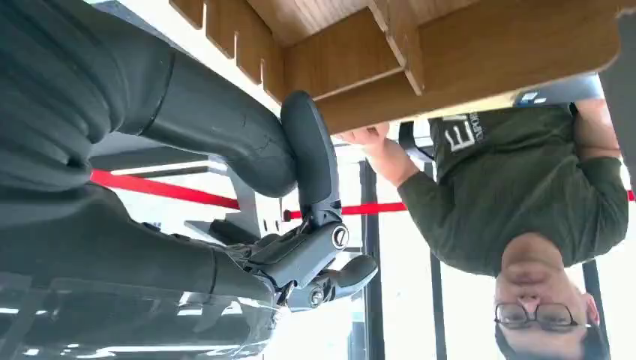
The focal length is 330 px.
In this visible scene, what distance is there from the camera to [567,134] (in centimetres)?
81.5

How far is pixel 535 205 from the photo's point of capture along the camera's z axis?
29.48 inches

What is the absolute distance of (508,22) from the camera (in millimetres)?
190

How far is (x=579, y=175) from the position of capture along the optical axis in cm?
77.7

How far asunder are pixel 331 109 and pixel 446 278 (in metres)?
3.345

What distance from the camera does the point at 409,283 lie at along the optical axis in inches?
130.29

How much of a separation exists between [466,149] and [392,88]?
72.4 cm

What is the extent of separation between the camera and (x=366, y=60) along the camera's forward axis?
0.706ft

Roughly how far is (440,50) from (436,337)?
3.520 m

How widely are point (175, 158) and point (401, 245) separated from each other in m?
2.529

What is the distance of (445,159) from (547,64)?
0.766 m

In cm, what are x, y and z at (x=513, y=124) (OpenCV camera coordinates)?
(48.8, -14.6, 80.7)

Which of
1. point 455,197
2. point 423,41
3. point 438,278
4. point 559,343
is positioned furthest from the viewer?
point 438,278

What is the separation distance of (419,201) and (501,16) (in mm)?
705

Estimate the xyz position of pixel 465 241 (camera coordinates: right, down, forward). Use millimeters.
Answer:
(365, 147, 805)

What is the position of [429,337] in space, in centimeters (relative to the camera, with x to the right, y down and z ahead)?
(109.1, 153.4, 317.6)

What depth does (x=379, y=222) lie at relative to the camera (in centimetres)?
346.5

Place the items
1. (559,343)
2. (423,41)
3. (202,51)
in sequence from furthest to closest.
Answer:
(559,343) > (202,51) > (423,41)

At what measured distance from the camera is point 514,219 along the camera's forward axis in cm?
75.7

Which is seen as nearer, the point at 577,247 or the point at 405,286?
the point at 577,247

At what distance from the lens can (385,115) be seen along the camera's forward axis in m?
0.229

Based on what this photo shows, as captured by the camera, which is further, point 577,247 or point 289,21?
point 577,247

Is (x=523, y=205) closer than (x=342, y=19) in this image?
No
